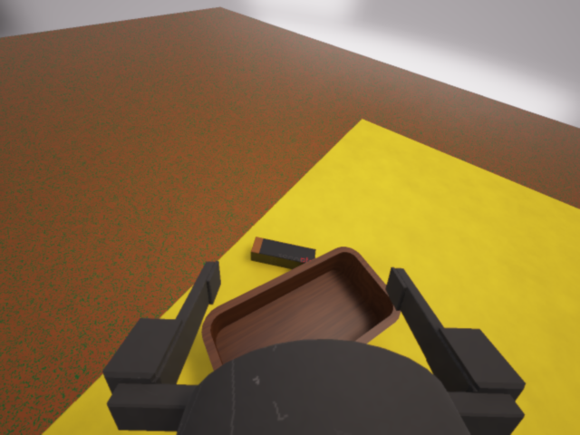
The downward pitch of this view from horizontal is 50 degrees.
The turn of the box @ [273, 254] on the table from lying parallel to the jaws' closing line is 9 degrees.
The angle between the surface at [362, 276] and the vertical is 0 degrees.
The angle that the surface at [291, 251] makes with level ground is 0 degrees.
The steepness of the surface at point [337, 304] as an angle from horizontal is 0 degrees.
